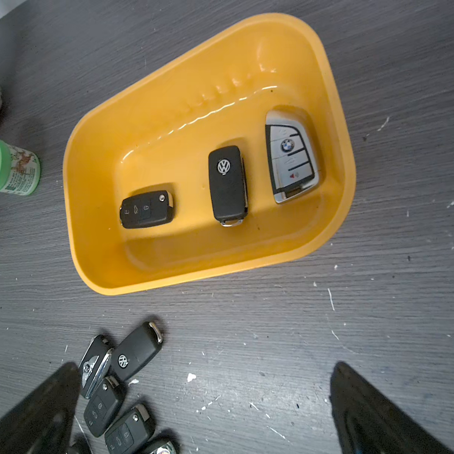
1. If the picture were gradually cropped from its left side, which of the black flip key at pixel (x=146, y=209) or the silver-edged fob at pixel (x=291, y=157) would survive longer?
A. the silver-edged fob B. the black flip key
A.
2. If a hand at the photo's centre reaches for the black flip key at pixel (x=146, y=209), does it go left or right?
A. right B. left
B.
